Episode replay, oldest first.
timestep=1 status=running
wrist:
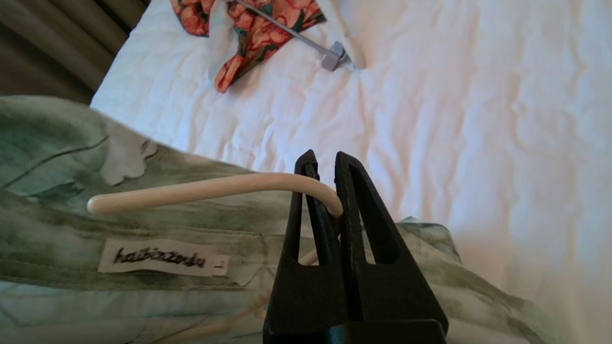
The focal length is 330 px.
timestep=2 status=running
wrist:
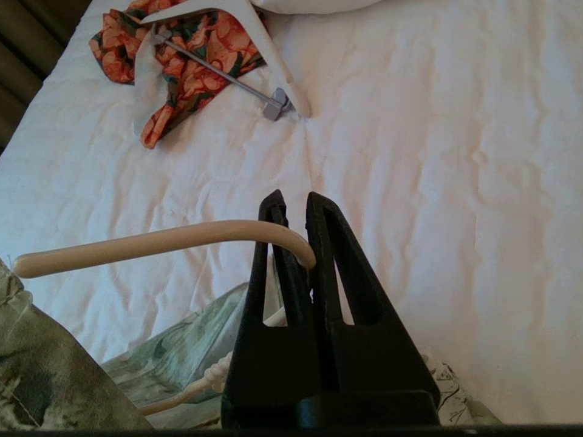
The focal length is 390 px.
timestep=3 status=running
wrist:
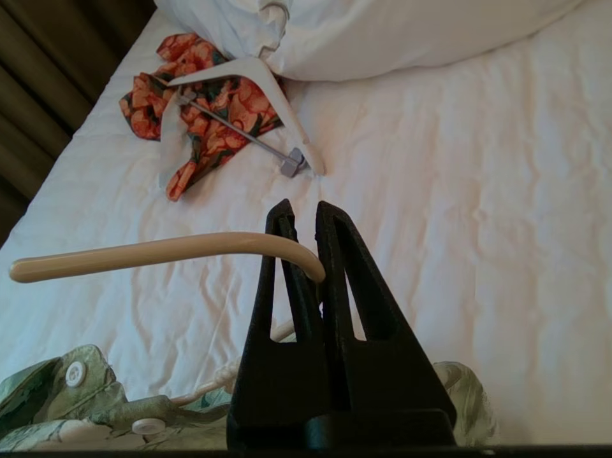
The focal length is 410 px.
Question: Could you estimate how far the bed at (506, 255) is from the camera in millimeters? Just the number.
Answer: 518

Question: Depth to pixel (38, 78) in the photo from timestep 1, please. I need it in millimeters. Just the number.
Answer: 1333

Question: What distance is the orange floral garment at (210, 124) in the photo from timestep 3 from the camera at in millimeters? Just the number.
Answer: 787

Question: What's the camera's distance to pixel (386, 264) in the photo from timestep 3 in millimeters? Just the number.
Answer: 556

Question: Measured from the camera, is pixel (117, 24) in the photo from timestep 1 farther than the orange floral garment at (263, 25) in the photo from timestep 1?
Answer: Yep

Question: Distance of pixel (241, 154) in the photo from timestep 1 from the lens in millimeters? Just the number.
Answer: 578

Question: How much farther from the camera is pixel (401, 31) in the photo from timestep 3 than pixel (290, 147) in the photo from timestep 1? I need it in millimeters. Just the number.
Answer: 107

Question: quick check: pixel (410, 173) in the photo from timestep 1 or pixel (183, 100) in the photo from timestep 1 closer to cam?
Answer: pixel (410, 173) in the photo from timestep 1

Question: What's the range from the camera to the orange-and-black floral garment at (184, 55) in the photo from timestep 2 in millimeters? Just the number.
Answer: 706

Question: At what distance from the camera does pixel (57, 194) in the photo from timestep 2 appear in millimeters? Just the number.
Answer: 674

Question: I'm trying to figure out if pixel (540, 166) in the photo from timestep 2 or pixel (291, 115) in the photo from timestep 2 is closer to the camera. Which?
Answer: pixel (540, 166) in the photo from timestep 2

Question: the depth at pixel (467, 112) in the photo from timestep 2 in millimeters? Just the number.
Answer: 515

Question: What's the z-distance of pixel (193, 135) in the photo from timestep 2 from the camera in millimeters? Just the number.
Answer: 651

